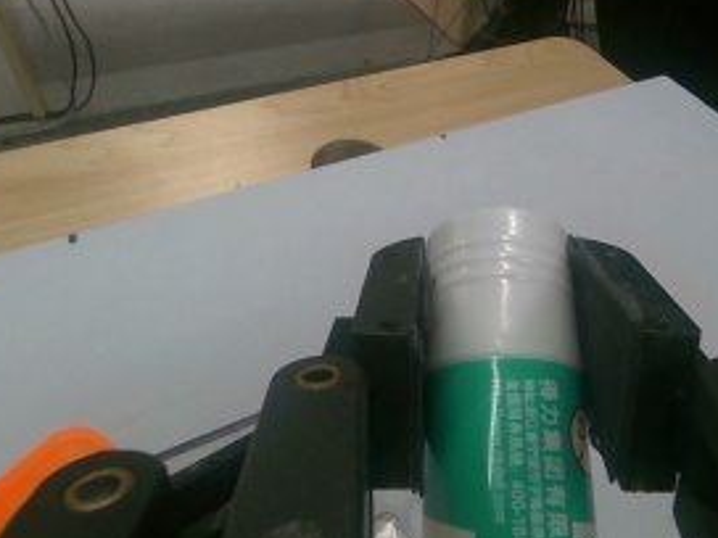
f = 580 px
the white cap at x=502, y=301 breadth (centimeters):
2
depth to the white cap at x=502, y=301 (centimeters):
9
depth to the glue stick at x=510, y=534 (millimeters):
75
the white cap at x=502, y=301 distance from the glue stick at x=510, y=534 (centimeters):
3
